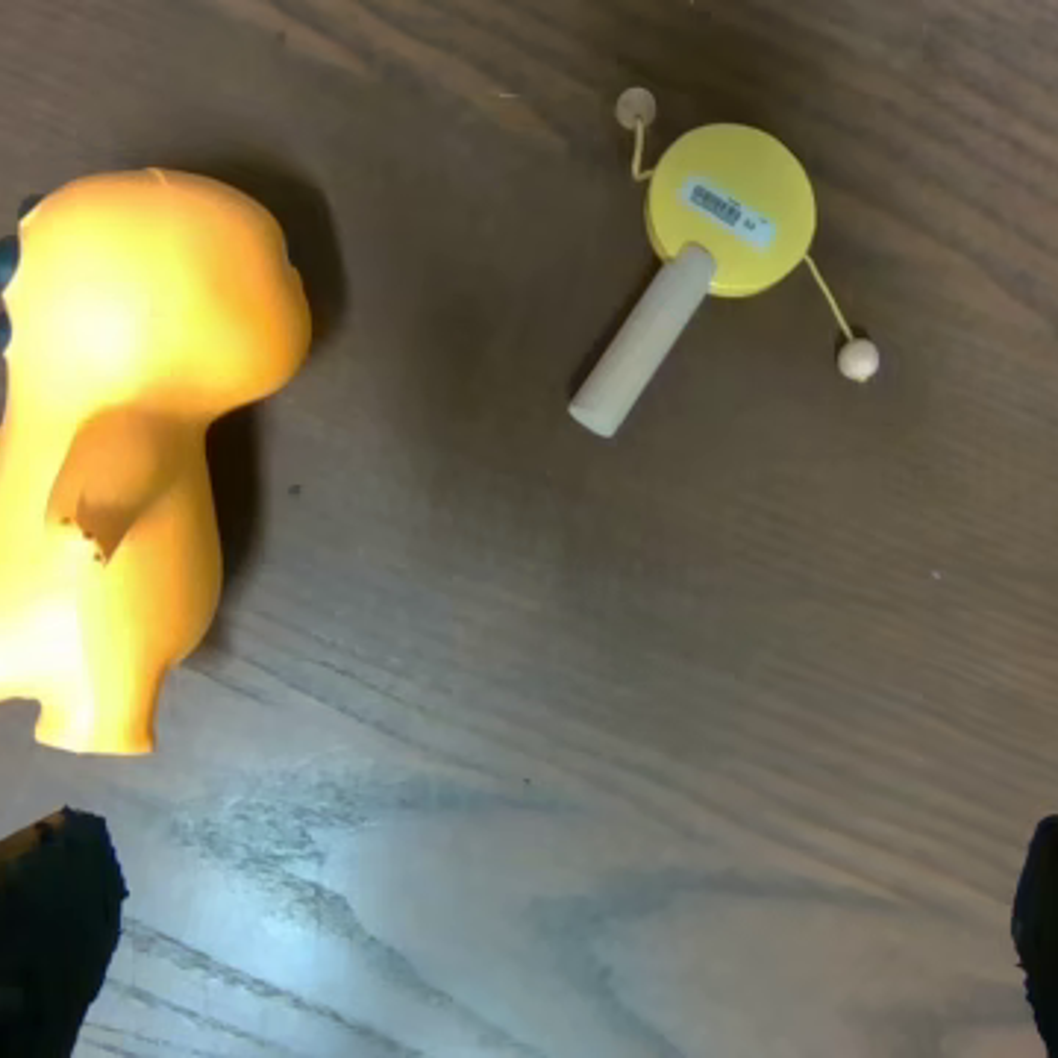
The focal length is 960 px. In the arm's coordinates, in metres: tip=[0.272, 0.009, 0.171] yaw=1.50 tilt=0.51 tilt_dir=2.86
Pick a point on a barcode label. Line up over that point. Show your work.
Barcode label: pixel (706, 201)
Going straight down, the gripper lands at: (476, 672)
Error right in the image ≈ 0.063 m
Error up in the image ≈ 0.136 m
Image right, in the arm's axes = (cos(yaw), sin(yaw)) = (cos(1.50), sin(1.50)) = (0.071, 0.997)
Image up, in the arm's axes = (-sin(yaw), cos(yaw)) = (-0.997, 0.071)
Move = error right × image right + error up × image up = 0.063 × (0.071, 0.997) + 0.136 × (-0.997, 0.071) = (-0.131, 0.072) m
Goal = tip + move = (0.272, 0.009) + (-0.131, 0.072) = (0.141, 0.081) m
Length of the move = √((-0.131)² + 0.072²) = 0.149 m
Lined up to begin with (within 0.02 m)? 0.149 ≥ 0.02, so no
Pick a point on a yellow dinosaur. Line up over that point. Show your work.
Yellow dinosaur: pixel (151, 292)
Going straight down, the gripper lands at: (476, 672)
Error right in the image ≈ -0.077 m
Error up in the image ≈ 0.091 m
Image right, in the arm's axes = (cos(yaw), sin(yaw)) = (cos(1.50), sin(1.50)) = (0.071, 0.997)
Image up, in the arm's axes = (-sin(yaw), cos(yaw)) = (-0.997, 0.071)
Move = error right × image right + error up × image up = -0.077 × (0.071, 0.997) + 0.091 × (-0.997, 0.071) = (-0.096, -0.070) m
Goal = tip + move = (0.272, 0.009) + (-0.096, -0.070) = (0.176, -0.061) m
Length of the move = √((-0.096)² + (-0.070)²) = 0.119 m
Lined up to begin with (within 0.02 m)? 0.119 ≥ 0.02, so no
